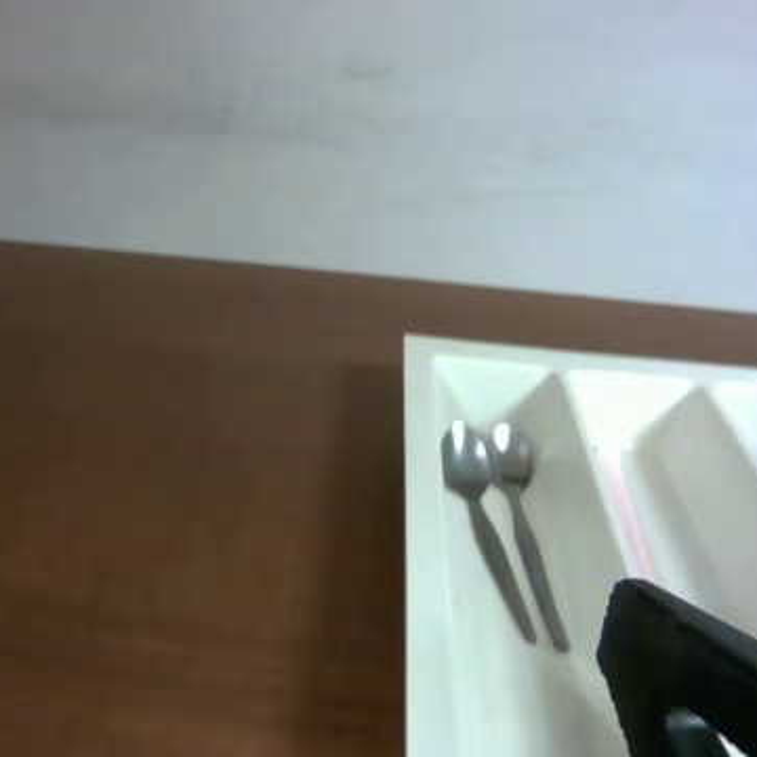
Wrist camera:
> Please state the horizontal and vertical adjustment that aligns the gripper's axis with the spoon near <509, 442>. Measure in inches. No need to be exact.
5 in right, 5 in down
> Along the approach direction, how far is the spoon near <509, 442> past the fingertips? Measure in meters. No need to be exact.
approx. 0.27 m
